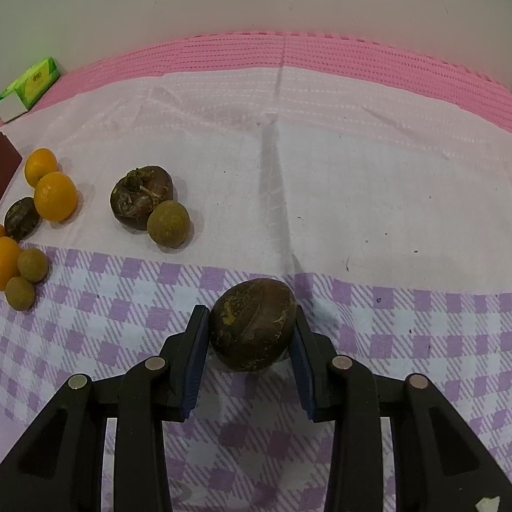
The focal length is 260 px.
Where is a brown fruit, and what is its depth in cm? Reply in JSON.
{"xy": [254, 315], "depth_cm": 9.9}
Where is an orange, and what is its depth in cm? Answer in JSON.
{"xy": [56, 191], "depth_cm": 15.0}
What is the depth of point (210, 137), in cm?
19.4
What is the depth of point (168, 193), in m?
0.15
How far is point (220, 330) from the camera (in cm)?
10.3
